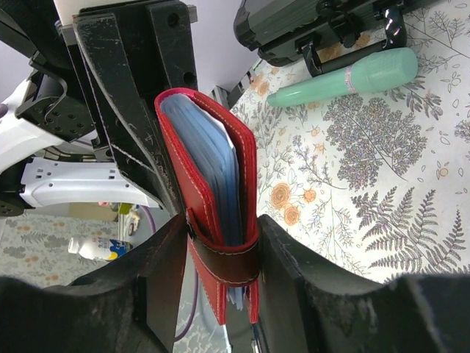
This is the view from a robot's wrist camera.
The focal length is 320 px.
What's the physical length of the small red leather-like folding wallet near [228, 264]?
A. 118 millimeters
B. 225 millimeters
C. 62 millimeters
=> A
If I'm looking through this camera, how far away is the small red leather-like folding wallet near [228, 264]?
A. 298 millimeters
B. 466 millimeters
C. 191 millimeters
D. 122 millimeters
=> D
